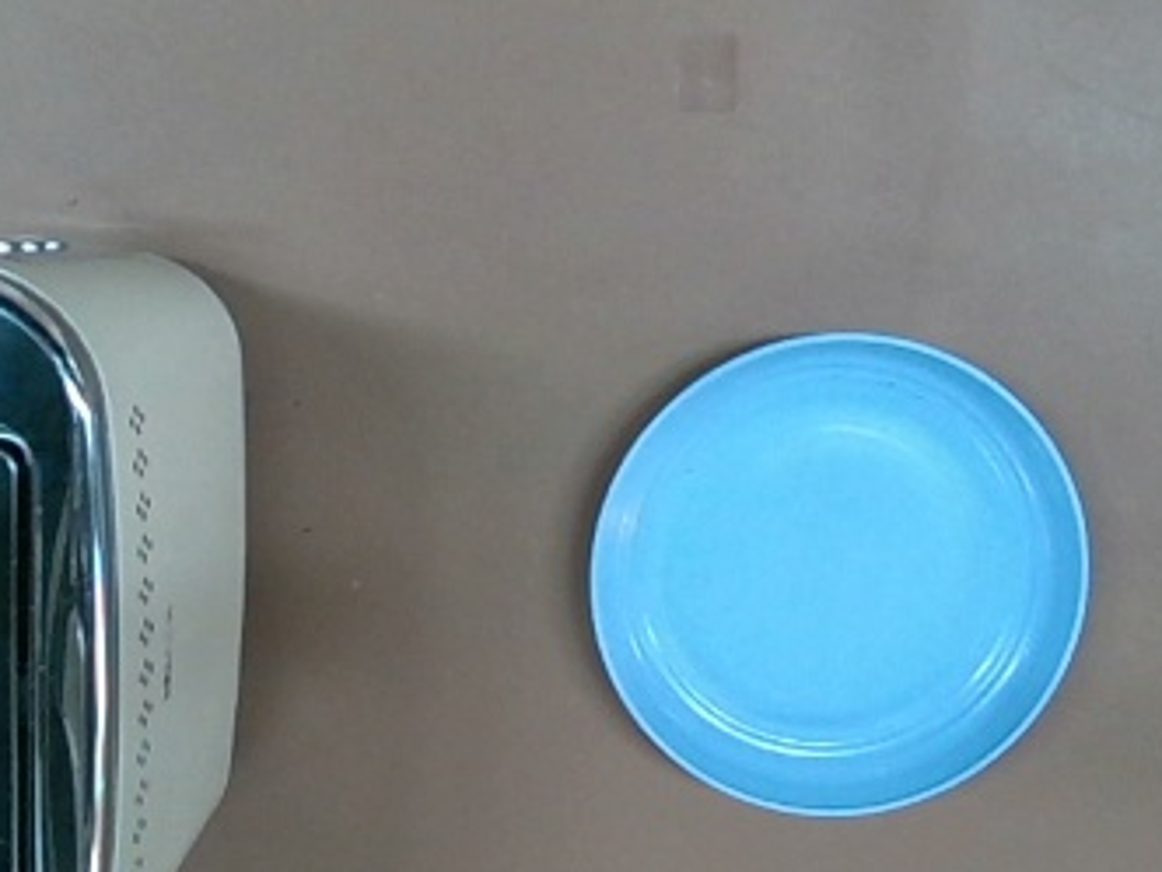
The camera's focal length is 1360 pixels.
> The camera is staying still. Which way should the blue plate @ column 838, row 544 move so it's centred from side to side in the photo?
left
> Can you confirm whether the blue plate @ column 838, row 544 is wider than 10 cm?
yes
